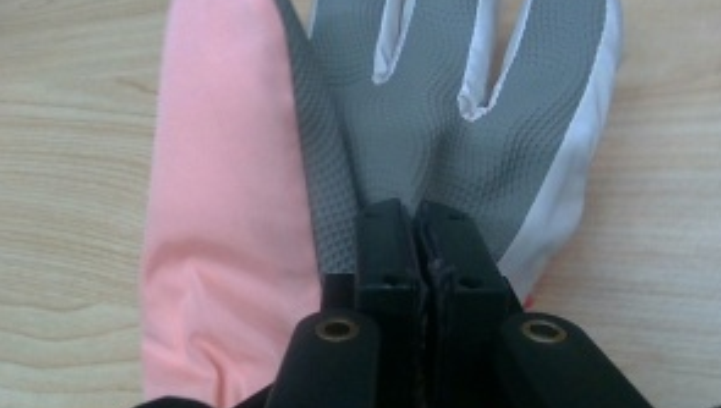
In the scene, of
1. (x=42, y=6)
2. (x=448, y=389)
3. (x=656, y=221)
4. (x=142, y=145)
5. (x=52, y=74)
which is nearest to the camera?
(x=448, y=389)

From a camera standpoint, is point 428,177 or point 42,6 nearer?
point 428,177

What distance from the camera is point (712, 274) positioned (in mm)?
125

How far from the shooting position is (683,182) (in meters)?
0.137

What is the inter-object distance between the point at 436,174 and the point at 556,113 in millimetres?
29

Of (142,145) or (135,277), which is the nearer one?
(135,277)

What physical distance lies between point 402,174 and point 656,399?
0.246ft

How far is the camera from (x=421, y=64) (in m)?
0.139

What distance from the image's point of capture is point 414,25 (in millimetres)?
146

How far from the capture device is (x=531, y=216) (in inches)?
4.34

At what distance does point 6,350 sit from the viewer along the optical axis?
17.0 cm

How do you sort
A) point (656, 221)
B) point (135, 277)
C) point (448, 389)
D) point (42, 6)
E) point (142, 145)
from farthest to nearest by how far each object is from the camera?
point (42, 6)
point (142, 145)
point (135, 277)
point (656, 221)
point (448, 389)

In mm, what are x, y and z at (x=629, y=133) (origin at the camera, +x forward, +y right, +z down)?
(148, 75, -20)

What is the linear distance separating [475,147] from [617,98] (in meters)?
0.060

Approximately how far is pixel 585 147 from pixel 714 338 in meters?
0.053

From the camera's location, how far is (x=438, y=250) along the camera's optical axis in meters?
0.087

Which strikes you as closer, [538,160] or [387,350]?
[387,350]

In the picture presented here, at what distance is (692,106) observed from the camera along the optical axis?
0.147m

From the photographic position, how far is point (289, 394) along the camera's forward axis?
59 mm

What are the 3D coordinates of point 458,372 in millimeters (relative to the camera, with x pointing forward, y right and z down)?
(77, 14, 25)

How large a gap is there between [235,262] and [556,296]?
0.077m

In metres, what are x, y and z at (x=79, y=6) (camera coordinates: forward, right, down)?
(0.259, -0.136, -0.096)

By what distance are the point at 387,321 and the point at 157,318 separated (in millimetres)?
78
